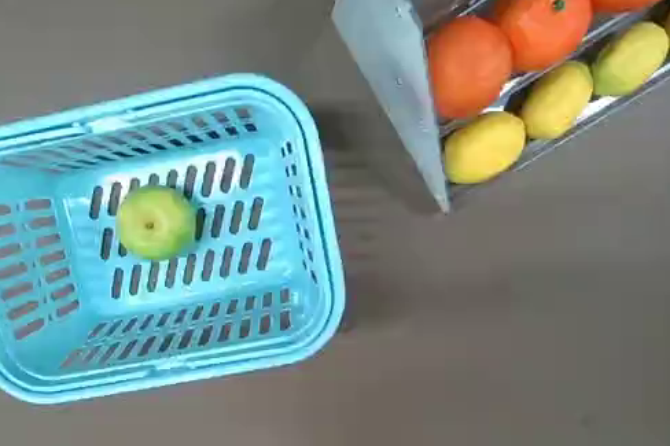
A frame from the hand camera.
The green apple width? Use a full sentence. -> The green apple measures 8.2 cm across.
